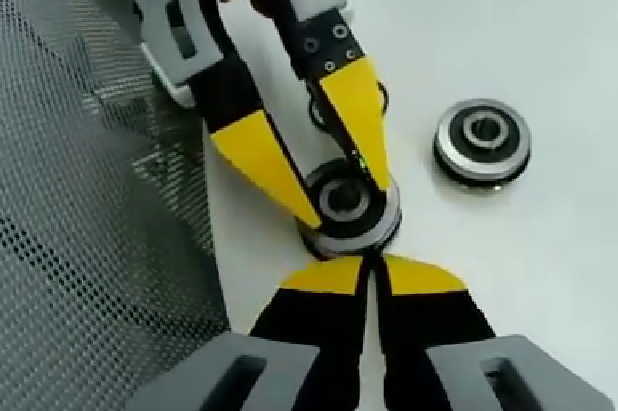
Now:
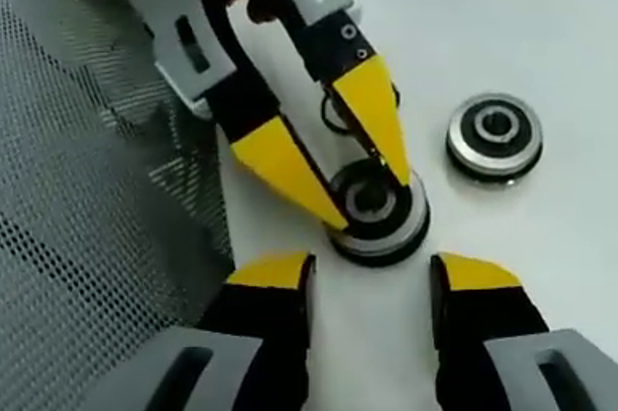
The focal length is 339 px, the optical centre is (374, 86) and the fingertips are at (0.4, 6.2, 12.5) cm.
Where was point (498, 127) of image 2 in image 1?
[487, 132]
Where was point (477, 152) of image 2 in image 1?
[465, 156]
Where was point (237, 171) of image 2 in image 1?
[217, 164]
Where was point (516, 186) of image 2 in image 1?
[501, 192]
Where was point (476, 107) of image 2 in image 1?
[465, 112]
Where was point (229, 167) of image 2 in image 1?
[211, 159]
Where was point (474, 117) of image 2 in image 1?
[463, 121]
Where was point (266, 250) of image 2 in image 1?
[243, 246]
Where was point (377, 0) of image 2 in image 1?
out of view
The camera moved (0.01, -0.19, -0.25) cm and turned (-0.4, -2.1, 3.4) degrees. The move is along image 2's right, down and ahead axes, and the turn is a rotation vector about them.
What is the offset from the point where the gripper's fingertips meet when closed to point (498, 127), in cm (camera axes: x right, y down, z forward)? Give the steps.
Match in image 1: (487, 132)
Lens distortion: small
Without the rotation = (487, 132) rotated by (0.4, 2.1, -3.4) degrees = (503, 123)
Shift in x = 503 - 498 = 5 px, too small to triangulate
Depth ≈ 13.5 cm
Right of the camera ≈ 5.2 cm
Down from the camera ≈ 1.7 cm
Offset = (right, down, depth) - fingertips = (5.2, 1.7, 13.5) - (0.4, 6.2, 12.5) = (4.8, -4.5, 1.0) cm
Is that point where the fingertips would close? no
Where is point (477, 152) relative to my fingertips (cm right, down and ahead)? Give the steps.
Match in image 1: (465, 156)
Lens distortion: small
Without the rotation = (465, 156) rotated by (0.4, 2.1, -3.4) degrees = (482, 148)
Shift in x = 482 - 477 = 5 px, too small to triangulate
Depth ≈ 13.1 cm
Right of the camera ≈ 4.2 cm
Down from the camera ≈ 2.7 cm
Offset = (right, down, depth) - fingertips = (4.2, 2.7, 13.1) - (0.4, 6.2, 12.5) = (3.8, -3.5, 0.6) cm
Is that point where the fingertips would close? no
